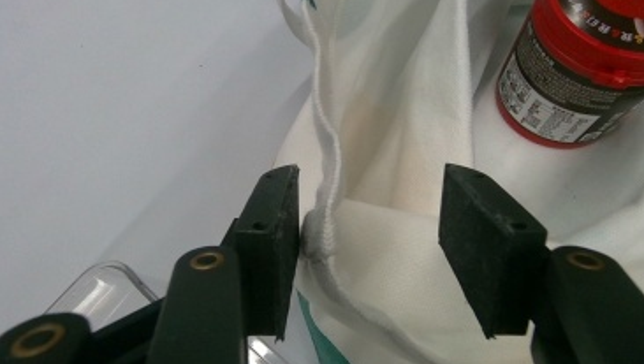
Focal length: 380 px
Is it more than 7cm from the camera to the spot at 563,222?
Yes

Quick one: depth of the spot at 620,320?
It's roughly 5.2cm from the lens.

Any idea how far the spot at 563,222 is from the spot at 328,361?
About 13.0cm, straight-line.

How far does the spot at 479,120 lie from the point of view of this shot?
About 20.6cm.

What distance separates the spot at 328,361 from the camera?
16.4cm, roughly.

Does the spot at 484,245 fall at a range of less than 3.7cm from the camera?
No

